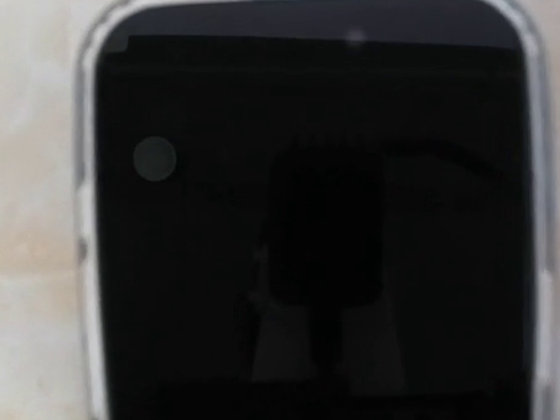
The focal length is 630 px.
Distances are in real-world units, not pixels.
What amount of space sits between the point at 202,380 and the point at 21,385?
0.038m

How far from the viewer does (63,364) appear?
0.365ft

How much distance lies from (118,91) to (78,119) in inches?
0.60

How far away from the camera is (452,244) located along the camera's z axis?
97 millimetres

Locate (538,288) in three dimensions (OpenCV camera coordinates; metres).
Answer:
(0.041, 0.013, 0.096)

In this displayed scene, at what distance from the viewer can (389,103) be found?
0.096 m

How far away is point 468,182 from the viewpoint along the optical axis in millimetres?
96

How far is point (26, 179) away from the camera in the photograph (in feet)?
0.365

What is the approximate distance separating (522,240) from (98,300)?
0.232 ft

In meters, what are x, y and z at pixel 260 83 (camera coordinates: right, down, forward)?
(-0.003, -0.020, 0.098)

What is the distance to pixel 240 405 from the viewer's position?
10.0cm

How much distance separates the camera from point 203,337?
0.327 feet

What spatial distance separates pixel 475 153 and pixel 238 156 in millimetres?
37

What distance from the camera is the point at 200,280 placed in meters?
0.100

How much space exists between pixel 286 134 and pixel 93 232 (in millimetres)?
37

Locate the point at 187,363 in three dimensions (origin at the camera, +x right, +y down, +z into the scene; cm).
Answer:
(-1.5, 2.5, 10.0)

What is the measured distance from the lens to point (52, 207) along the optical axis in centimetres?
11.1

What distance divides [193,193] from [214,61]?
2.1cm
